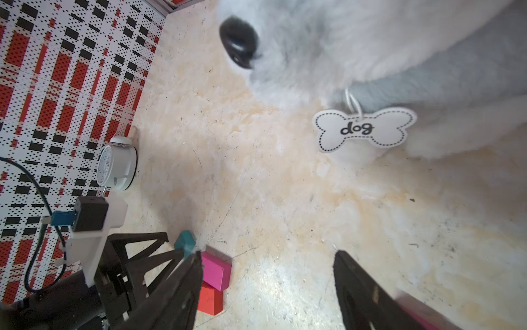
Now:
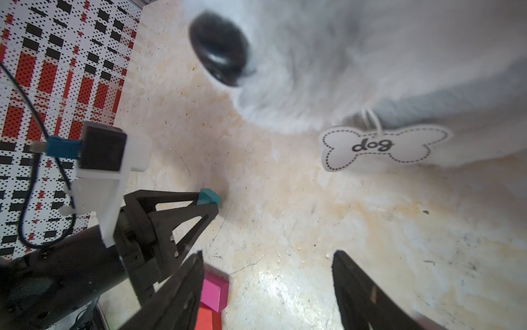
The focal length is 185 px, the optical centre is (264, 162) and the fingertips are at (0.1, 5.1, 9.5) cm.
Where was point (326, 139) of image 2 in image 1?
[318, 121]
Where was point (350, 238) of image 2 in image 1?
[343, 224]
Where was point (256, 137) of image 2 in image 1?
[263, 133]
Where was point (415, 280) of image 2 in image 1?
[401, 261]
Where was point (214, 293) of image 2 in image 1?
[218, 273]
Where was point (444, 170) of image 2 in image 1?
[428, 162]
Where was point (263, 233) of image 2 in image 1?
[265, 219]
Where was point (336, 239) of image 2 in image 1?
[331, 224]
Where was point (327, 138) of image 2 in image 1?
[319, 121]
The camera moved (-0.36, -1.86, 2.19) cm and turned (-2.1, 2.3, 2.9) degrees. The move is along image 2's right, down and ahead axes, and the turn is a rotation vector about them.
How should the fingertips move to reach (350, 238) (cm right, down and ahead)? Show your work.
In image 1: (343, 224)
Lens distortion: small
With the camera's turn undone = (343, 224) rotated by (2.1, -2.3, -2.9) degrees = (336, 212)
Parallax in y = 212 − 238 = -26 px
Pixels from centre = 212 − 162 = 50 px
Depth = (focal length × move down − pixels from centre × move ahead) ÷ parallax = (185 × (-1.86) − 50 × 2.19) ÷ (-26) = (-344.1 − 109.5) ÷ (-26) = -453.6 ÷ (-26) = 17.4 cm
Right of the camera ≈ 8.2 cm
Down from the camera ≈ 6.7 cm
From the fingertips = (right, down, depth) − fingertips = (8.2, 6.7, 17.4) − (0.1, 5.1, 9.5) = (8.1, 1.6, 7.9) cm
Between the fingers? no
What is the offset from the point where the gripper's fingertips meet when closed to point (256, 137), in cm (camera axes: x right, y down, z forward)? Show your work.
In image 1: (263, 133)
Lens distortion: small
With the camera's turn undone = (263, 133) rotated by (2.1, -2.3, -2.9) degrees = (254, 126)
Parallax in y = 126 − 137 = -11 px
Pixels from centre = 126 − 162 = -36 px
Depth = (focal length × move down − pixels from centre × move ahead) ÷ parallax = (185 × (-1.86) − (-36) × 2.19) ÷ (-11) = (-344.1 − (-78.84)) ÷ (-11) = -265.26 ÷ (-11) = 24.1 cm
Right of the camera ≈ -1.0 cm
Down from the camera ≈ -3.0 cm
From the fingertips = (right, down, depth) − fingertips = (-1.0, -3.0, 24.1) − (0.1, 5.1, 9.5) = (-1.1, -8.1, 14.6) cm
Between the fingers? no
